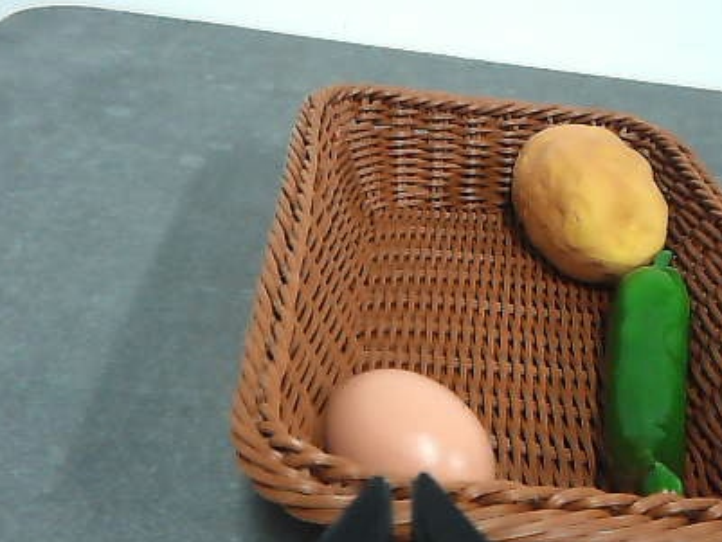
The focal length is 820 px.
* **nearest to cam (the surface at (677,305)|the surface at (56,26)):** the surface at (677,305)
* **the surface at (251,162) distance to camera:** 484 millimeters
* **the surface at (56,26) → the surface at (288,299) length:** 512 millimeters
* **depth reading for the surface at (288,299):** 259 millimeters
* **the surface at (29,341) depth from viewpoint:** 326 millimeters
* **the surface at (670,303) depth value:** 315 millimeters
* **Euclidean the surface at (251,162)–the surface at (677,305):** 264 millimeters
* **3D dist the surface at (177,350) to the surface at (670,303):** 196 millimeters
